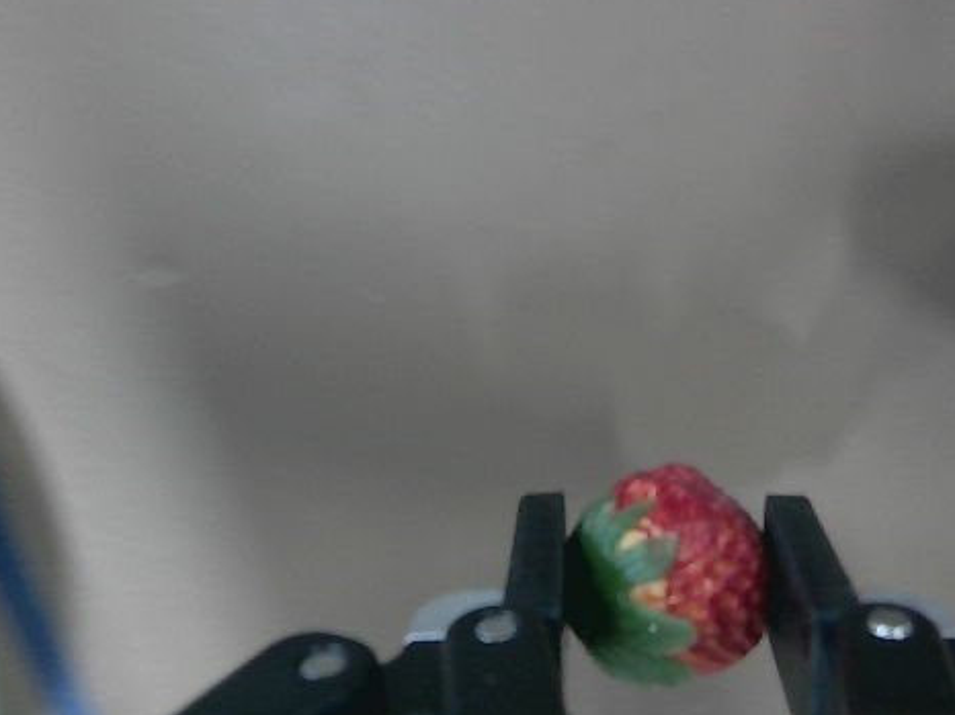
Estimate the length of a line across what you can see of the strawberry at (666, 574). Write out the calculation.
True size ≈ 3.1 cm
Edges: (666, 466), (666, 683)
Apparent size = 683 - 466 = 217 px
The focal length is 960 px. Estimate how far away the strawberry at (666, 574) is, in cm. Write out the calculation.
Distance from the camera = focal length · true size / apparent size = 960 · 3.1 / 217 = 13.7 cm
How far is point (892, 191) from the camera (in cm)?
15.6
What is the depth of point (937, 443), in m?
0.17
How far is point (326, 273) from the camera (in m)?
0.16
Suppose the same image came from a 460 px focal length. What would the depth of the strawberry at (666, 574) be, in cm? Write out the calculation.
Distance from the camera = focal length · true size / apparent size = 460 · 3.1 / 217 = 6.6 cm
